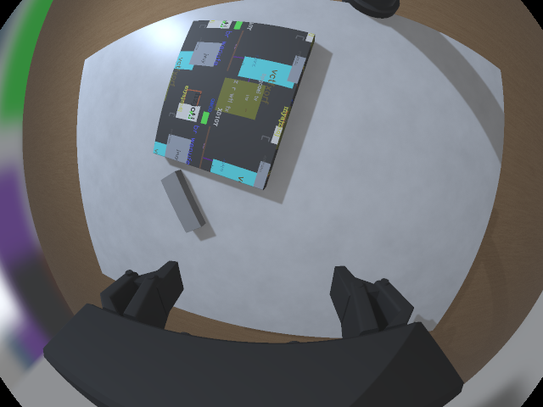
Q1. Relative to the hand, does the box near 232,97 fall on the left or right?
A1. left

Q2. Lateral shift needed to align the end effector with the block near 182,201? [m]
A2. 0.133 m to the left

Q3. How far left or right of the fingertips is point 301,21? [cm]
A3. 5.3 cm to the right

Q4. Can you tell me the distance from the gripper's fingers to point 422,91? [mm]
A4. approximately 335 mm

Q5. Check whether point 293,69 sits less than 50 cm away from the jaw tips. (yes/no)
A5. yes

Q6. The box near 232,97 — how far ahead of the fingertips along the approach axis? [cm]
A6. approximately 17.0 cm

